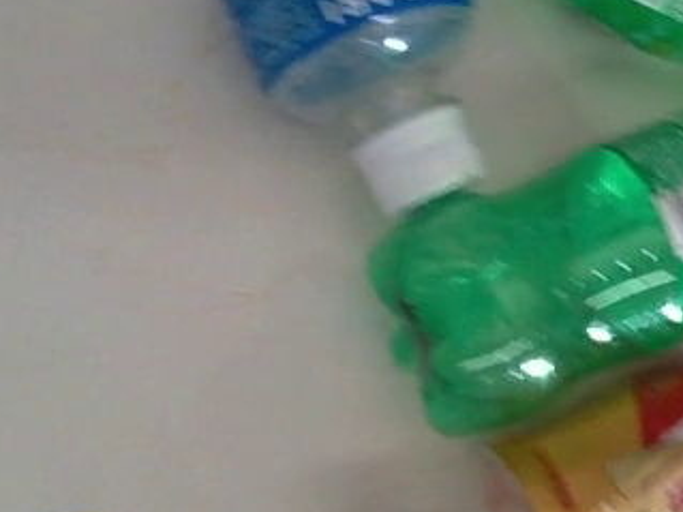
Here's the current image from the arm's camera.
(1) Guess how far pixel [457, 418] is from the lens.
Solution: 207 millimetres.
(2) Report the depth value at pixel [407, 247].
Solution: 208 millimetres.
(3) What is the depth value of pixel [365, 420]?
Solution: 246 millimetres.
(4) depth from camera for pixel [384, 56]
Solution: 210 millimetres.
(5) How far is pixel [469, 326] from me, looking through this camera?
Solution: 200 millimetres.
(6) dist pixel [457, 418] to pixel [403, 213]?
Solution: 54 millimetres.
